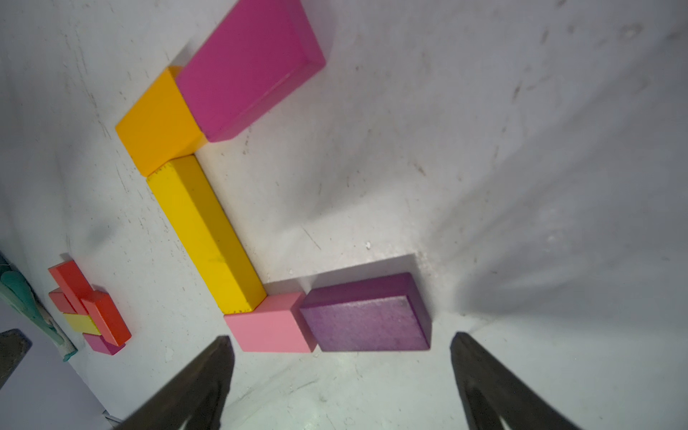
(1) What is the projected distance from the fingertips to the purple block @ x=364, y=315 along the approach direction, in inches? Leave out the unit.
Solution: 0.6
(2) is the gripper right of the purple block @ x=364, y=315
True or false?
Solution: False.
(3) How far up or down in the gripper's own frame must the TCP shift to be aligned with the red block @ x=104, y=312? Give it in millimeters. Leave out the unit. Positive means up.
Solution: -124
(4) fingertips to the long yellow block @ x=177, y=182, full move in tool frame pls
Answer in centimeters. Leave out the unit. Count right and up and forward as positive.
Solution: [-8.7, 4.3, 5.7]
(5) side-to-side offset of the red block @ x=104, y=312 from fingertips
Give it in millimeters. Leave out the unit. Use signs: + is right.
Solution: -260
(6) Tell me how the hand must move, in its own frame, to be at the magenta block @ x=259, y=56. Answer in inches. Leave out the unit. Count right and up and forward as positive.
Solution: [-1.1, 3.8, 1.4]
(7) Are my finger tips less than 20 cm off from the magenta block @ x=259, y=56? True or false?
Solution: True.
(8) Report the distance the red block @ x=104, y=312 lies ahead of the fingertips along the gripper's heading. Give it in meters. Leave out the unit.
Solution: 0.125
